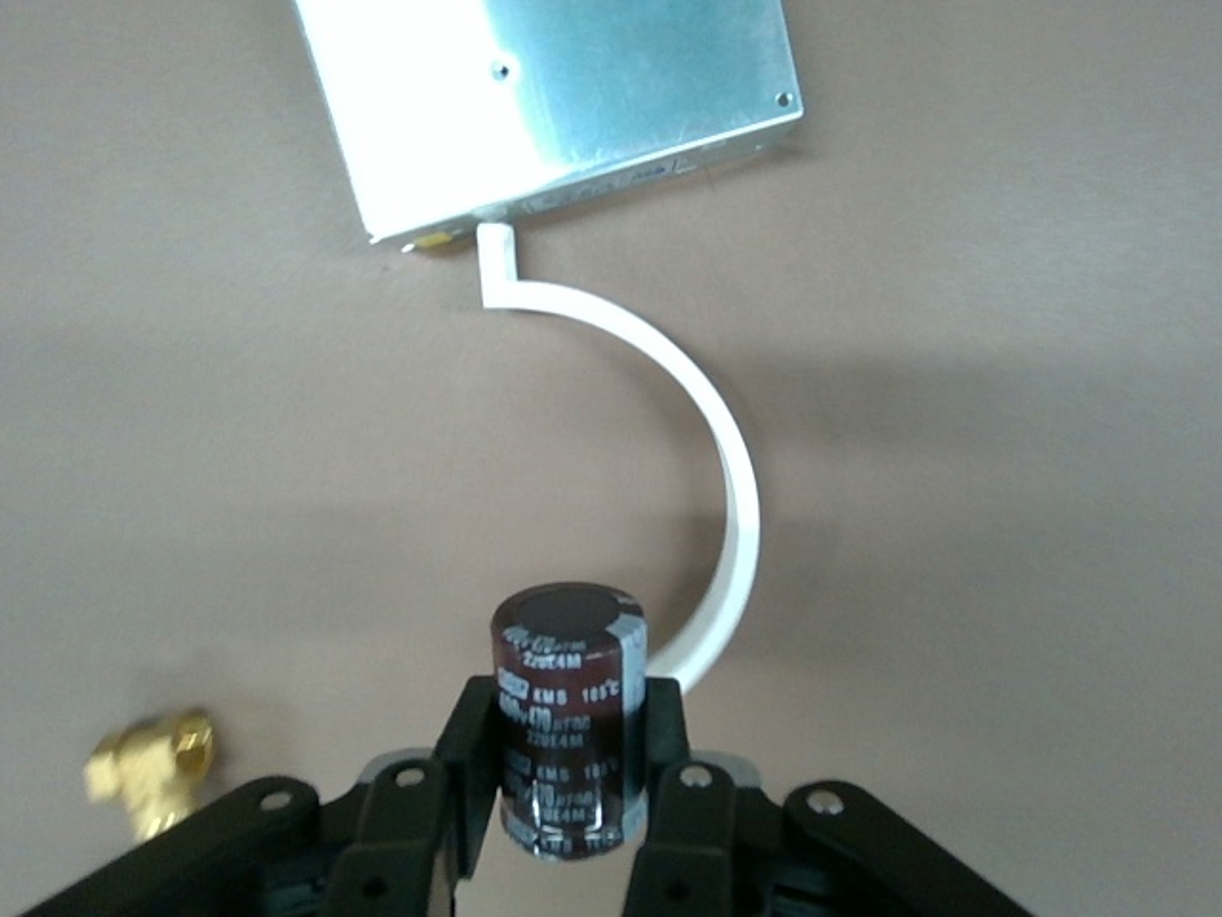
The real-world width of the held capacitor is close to 2.6 centimetres.
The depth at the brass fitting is 27.0 centimetres.
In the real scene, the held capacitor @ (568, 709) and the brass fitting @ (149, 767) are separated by 22.5 centimetres, point to point.
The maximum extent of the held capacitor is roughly 5.1 centimetres.
